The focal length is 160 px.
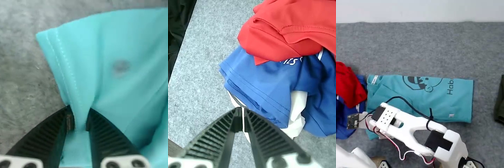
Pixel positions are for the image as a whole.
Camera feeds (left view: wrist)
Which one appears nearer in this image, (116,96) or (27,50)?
(27,50)

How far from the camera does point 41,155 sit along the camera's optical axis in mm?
81

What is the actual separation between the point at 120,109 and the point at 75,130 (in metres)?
0.04

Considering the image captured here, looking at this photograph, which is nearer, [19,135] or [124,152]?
[124,152]

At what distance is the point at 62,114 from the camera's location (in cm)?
12.0

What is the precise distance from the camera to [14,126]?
0.13m

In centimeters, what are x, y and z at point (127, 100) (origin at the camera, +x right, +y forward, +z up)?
(3.6, 13.0, -1.3)

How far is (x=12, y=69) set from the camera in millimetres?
113

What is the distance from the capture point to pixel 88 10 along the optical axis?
0.10 meters

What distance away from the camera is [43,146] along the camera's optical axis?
0.09 metres

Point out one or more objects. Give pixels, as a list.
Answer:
- teal shirt (128,69)

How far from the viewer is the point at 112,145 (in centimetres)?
8.9

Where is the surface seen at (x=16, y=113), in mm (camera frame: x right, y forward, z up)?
(-53, 125, -23)

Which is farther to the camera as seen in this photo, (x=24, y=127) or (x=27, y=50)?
(x=24, y=127)

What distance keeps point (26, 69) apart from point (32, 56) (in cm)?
1.0

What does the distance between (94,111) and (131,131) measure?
41mm

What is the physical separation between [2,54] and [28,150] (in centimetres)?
6.7

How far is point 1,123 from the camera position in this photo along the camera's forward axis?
0.423 ft
